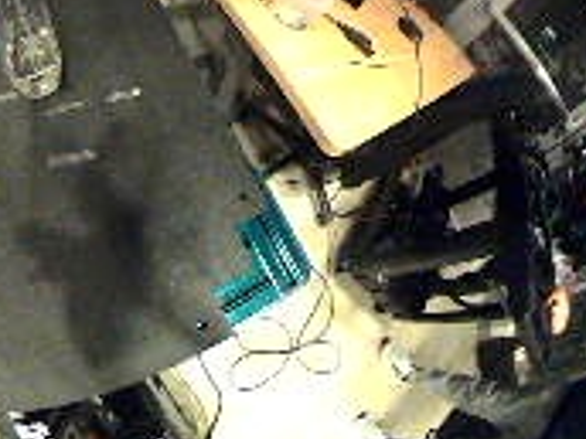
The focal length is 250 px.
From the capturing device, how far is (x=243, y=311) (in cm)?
25.6

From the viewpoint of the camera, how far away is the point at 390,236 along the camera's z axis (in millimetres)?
1204

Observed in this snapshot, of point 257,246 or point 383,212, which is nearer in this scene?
point 257,246

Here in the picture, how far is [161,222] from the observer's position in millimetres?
219

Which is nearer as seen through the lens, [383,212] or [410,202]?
[383,212]

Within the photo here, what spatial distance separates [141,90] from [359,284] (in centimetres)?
133.0

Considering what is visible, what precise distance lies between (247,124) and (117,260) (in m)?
1.119

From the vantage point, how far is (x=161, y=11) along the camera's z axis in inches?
10.29

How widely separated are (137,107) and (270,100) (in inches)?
44.74

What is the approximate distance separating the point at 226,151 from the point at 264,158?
944 mm

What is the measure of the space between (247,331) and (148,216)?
36.88 inches

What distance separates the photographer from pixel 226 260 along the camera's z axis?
0.802 feet

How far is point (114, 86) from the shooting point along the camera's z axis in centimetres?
21.2

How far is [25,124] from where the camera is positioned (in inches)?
6.07

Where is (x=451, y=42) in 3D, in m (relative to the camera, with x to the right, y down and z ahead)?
(0.913, -0.842, 1.060)

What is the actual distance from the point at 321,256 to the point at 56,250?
45.50 inches

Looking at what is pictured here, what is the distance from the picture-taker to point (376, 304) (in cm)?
137.8

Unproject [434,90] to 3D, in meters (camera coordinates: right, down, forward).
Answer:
(0.423, -0.332, 0.636)

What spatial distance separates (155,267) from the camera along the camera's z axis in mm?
210

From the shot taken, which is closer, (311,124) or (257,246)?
(257,246)

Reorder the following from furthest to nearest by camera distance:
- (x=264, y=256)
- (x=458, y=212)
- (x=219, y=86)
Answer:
(x=458, y=212) → (x=219, y=86) → (x=264, y=256)

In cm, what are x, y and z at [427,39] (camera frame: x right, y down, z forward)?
(59.8, -67.1, 83.0)

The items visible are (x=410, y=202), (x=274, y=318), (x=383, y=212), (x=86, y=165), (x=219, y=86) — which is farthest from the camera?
(x=410, y=202)
